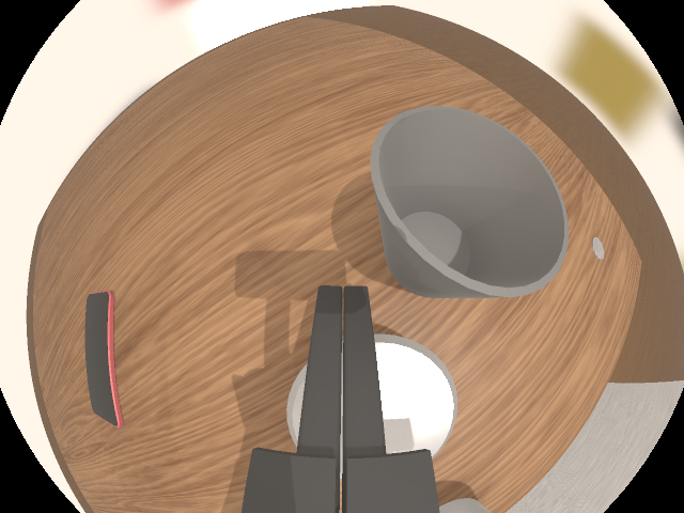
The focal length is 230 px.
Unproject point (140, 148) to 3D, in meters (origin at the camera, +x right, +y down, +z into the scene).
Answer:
(-0.317, -0.171, 0.229)

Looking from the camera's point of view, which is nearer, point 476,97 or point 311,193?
point 311,193

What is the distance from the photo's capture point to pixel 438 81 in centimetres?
22.3

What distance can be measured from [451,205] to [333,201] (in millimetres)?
84

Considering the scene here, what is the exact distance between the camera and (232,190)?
0.175m

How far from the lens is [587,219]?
14.6 cm

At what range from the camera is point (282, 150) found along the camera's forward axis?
0.611 ft

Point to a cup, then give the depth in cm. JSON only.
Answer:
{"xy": [465, 206], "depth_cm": 13.2}

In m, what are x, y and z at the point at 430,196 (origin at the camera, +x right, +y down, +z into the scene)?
(0.058, -0.040, 0.138)

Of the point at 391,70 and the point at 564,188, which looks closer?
the point at 564,188

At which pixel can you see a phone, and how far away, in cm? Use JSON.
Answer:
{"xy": [105, 341], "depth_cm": 12.6}

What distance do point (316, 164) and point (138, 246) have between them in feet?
0.647

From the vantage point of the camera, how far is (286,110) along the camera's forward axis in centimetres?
20.9

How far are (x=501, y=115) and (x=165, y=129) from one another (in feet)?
1.545

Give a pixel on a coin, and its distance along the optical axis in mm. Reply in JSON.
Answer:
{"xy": [597, 248], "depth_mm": 132}

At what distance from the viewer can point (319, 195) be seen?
0.166m

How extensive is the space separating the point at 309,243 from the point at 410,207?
7.3 centimetres

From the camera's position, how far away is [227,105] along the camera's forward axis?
229mm

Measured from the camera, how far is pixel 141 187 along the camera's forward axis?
0.638 feet

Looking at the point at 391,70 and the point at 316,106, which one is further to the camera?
the point at 391,70
